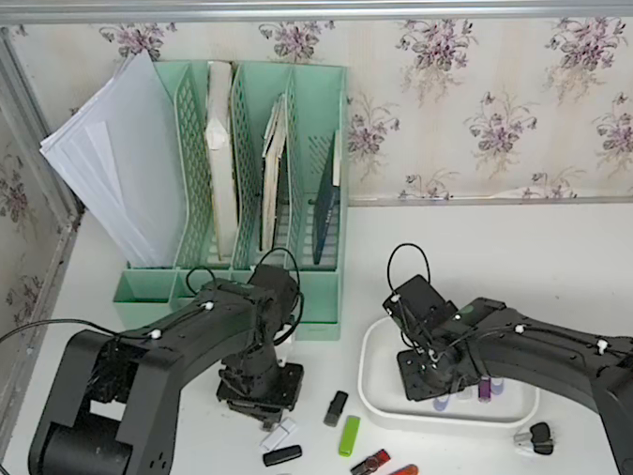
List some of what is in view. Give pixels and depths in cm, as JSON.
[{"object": "white silver usb drive", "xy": [242, 470], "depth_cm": 91.3}, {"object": "small black usb drive", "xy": [336, 407], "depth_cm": 97.0}, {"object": "red black swivel usb drive", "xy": [358, 471], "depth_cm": 90.7}, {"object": "red translucent usb drive", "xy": [407, 472], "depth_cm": 91.5}, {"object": "green usb drive", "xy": [349, 437], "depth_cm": 93.5}, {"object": "white paper stack", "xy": [123, 152], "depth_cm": 96.6}]
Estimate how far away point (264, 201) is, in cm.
106.6
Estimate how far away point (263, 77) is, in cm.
105.8
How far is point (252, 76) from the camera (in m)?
1.062
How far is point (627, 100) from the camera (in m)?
1.133
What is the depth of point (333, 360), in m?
1.031
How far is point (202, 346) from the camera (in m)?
0.624
